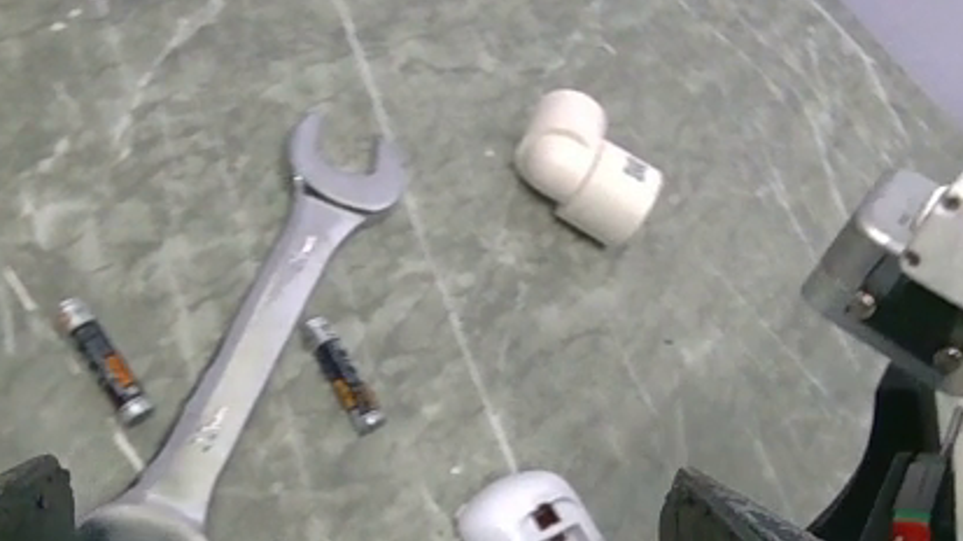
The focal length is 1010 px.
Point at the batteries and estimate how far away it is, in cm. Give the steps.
Location: (106, 362)
Endpoints: (65, 302), (141, 419)
Apparent size = √((141 - 65)² + (419 - 302)²) = 140 px
Actual size ≈ 4.3 cm
Distance = focal length × actual size / apparent size = 1010 × 4.3 / 140 = 31.0 cm
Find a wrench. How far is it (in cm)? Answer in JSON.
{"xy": [239, 385], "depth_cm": 31.7}
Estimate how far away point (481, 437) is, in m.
0.356
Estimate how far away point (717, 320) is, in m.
0.446
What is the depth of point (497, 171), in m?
0.431
